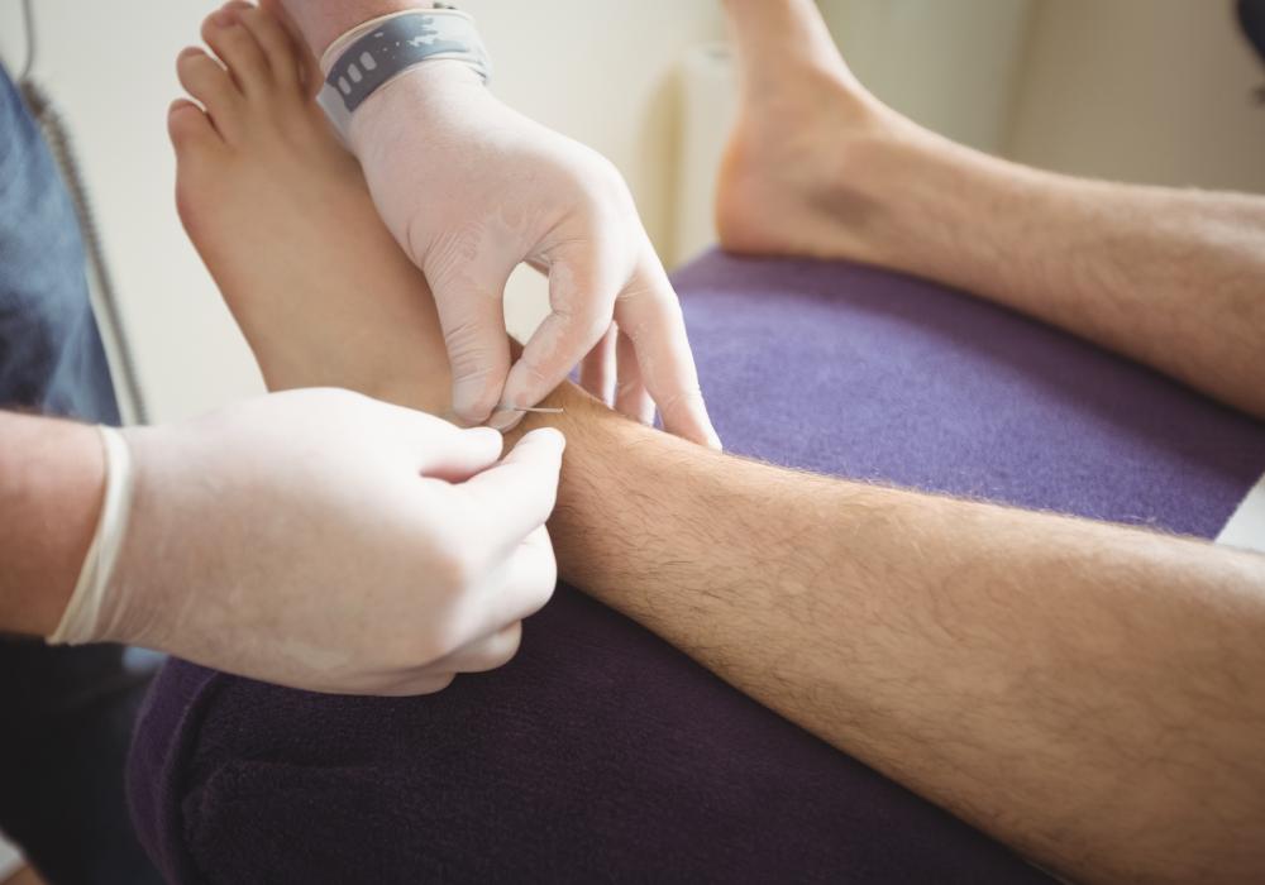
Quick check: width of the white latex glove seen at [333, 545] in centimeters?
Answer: 9.2
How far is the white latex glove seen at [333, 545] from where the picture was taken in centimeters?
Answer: 30.7
